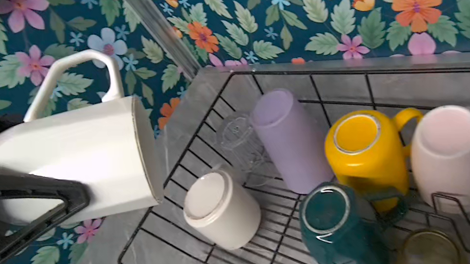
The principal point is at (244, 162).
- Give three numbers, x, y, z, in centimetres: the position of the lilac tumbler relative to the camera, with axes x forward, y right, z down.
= (39.7, 2.0, -2.0)
